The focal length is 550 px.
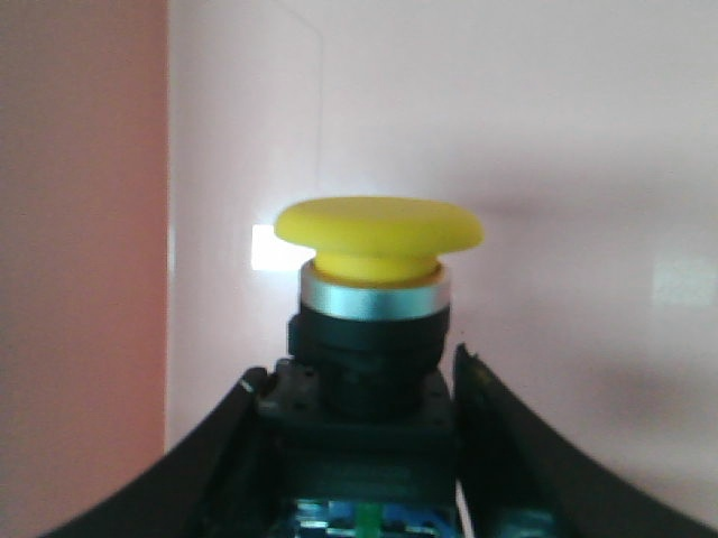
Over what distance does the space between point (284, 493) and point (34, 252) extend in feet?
0.339

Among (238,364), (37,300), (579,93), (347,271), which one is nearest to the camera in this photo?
(347,271)

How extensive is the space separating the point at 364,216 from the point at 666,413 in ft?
0.529

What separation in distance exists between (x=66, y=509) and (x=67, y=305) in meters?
0.064

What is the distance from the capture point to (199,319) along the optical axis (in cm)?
21.4

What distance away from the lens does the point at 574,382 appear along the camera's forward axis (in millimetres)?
200

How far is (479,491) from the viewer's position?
7.0cm

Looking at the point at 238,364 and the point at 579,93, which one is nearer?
the point at 579,93

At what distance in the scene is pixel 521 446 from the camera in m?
0.080

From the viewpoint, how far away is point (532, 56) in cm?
19.3

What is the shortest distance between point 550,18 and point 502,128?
39 millimetres

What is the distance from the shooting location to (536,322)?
0.655 ft

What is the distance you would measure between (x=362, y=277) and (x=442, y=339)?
2.0cm

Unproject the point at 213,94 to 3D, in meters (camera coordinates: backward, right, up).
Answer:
(-0.207, -0.053, 0.060)

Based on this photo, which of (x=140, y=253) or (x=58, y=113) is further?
(x=140, y=253)

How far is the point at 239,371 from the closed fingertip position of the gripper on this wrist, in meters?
0.108

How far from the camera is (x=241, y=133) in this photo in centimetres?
20.7

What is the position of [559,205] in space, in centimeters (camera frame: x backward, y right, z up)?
(-19.6, 7.2, 1.8)

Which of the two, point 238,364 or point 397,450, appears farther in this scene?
point 238,364

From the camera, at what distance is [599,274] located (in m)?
0.196

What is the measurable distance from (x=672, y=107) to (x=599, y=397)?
10.4cm

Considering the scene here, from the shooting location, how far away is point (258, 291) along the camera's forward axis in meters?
0.211

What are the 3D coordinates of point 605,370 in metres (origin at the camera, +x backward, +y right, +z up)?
(-0.198, 0.089, -0.041)

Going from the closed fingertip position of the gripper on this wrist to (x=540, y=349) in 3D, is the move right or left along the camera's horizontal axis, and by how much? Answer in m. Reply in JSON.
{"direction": "right", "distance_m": 0.064}

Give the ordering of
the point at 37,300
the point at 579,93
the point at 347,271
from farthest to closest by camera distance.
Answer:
the point at 579,93, the point at 37,300, the point at 347,271

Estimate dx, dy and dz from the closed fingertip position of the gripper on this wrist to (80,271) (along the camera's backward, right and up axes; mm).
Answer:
(-52, -86, 27)

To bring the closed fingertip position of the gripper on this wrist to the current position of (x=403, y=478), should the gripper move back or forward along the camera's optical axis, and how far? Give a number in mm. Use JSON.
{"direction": "back", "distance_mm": 21}
